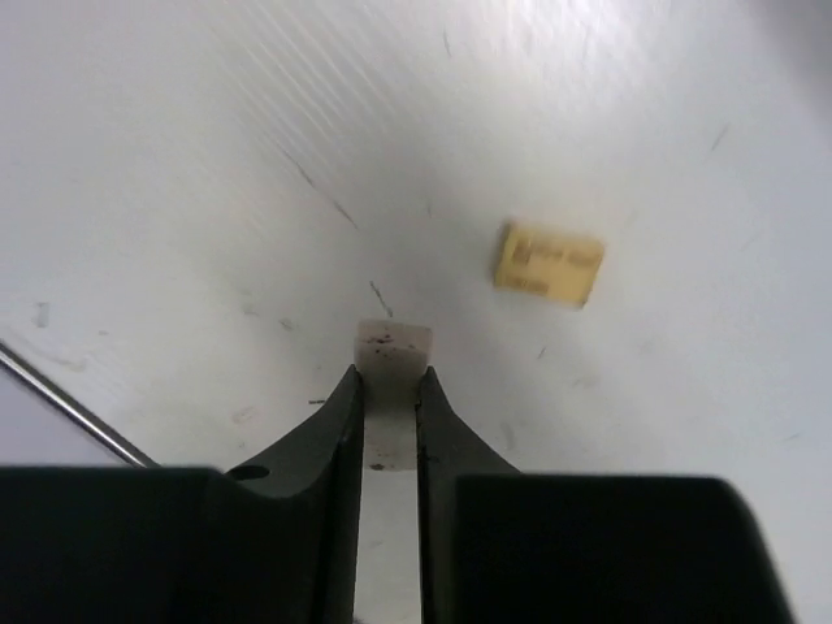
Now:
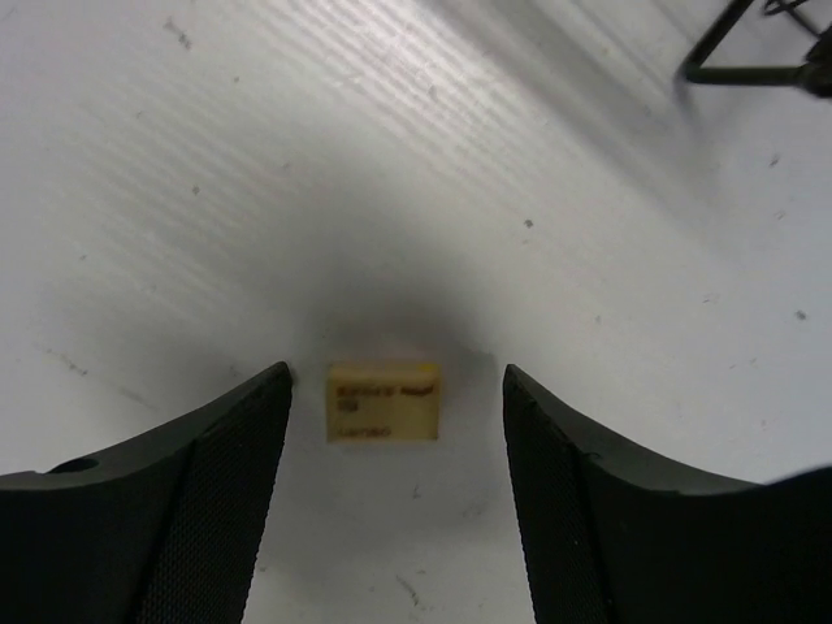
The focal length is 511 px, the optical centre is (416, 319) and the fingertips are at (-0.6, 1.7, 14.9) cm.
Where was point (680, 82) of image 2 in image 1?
out of view
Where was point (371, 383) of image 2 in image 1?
[545, 245]
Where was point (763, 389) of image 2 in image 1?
out of view
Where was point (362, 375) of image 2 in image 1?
[541, 236]
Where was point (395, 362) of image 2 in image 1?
[570, 233]
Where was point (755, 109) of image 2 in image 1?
out of view
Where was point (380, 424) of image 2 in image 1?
[541, 280]
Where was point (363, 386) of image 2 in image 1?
[538, 246]
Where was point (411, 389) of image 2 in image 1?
[576, 259]
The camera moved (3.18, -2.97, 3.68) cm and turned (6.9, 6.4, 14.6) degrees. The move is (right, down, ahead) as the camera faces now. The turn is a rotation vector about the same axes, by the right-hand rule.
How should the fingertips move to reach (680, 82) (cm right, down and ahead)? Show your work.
Match in image 1: out of view, so can't triangulate
Depth by eye ≈ 13.6 cm
Right of the camera = (x - centre x) · depth / focal length = (680 - 416) · 13.6 / 511 = 7.0 cm
Down from the camera = (y - centre y) · depth / focal length = (82 - 319) · 13.6 / 511 = -6.3 cm
From the fingertips = (right, down, depth) - fingertips = (7.0, -6.3, 13.6) - (-0.6, 1.7, 14.9) = (7.6, -8.0, -1.3) cm
Would closing now pinch that exact spot? no
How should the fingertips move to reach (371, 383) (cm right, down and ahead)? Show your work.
Match in image 1: (545, 245)
Lens distortion: small
Corrected for the turn = (545, 245) rotated by (-6.9, -6.4, -14.6) degrees = (471, 285)
Parallax in x = 471 - 371 = 100 px
Pixels from centre = 471 - 416 = 55 px
Depth = (focal length · move right - pixels from centre · move ahead) / parallax = (511 · 3.18 - 55 · 3.68) / 100 = (1624.98 - 202.4) / 100 = 1422.58 / 100 = 14.2 cm
Right of the camera = (x - centre x) · depth / focal length = (371 - 416) · 14.2 / 511 = -1.3 cm
Down from the camera = (y - centre y) · depth / focal length = (383 - 319) · 14.2 / 511 = 1.8 cm
From the fingertips = (right, down, depth) - fingertips = (-1.3, 1.8, 14.2) - (-0.6, 1.7, 14.9) = (-0.7, 0.1, -0.7) cm
Would closing now pinch that exact spot? yes
